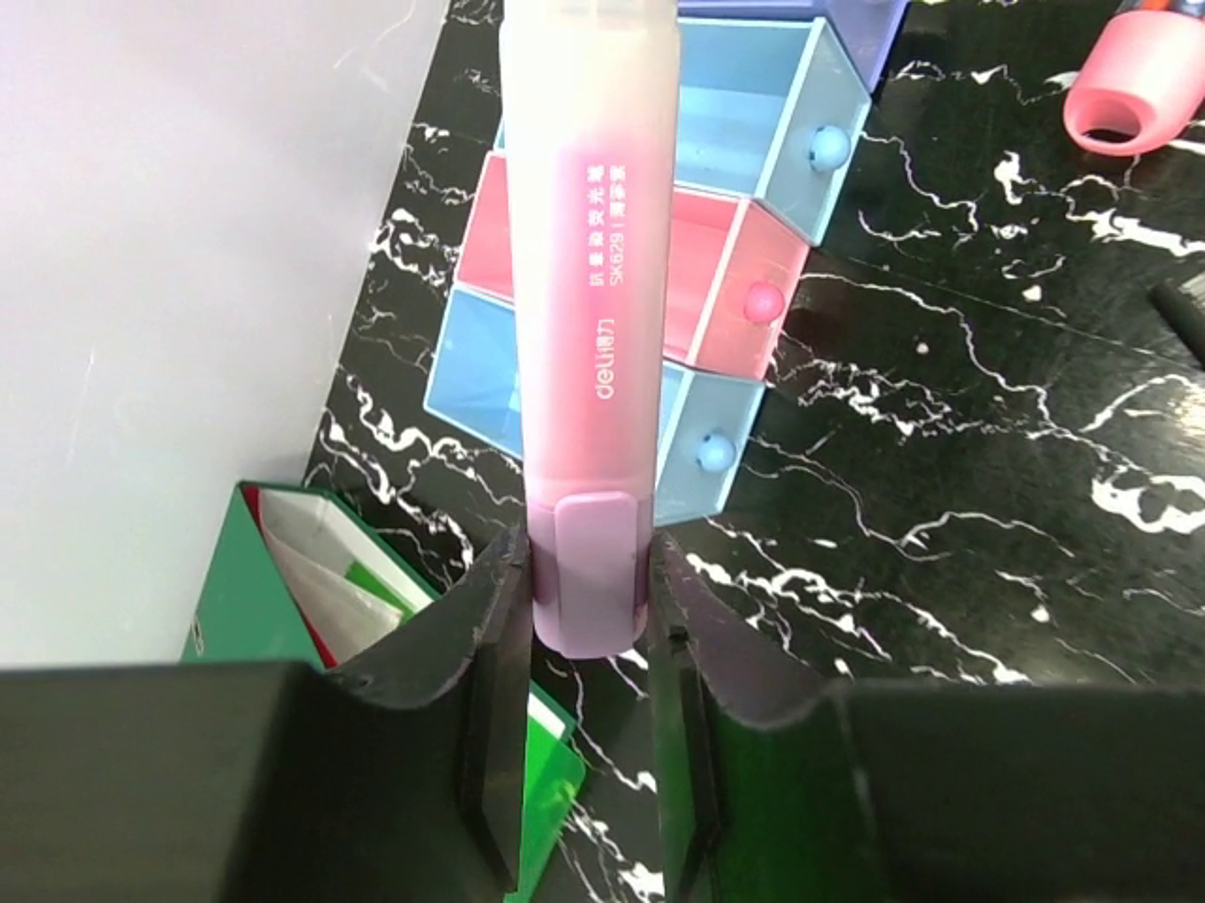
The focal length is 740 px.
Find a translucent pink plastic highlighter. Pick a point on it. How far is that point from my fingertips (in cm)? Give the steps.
Where the fingertips would meet: at (595, 554), depth ≈ 14.9 cm
Translucent pink plastic highlighter: at (588, 64), depth ≈ 9.1 cm
Forward = object depth − fingertip depth = 9.1 − 14.9 = -5.8 cm
Right of the fingertips ≈ 0.0 cm
Down from the fingertips ≈ -6.8 cm
Total distance = √(forward² + right² + down²) = √((-5.8)² + 0.0² + (-6.8)²) = 8.9 cm
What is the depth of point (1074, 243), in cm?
30.4
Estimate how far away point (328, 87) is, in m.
0.495
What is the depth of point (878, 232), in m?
0.351
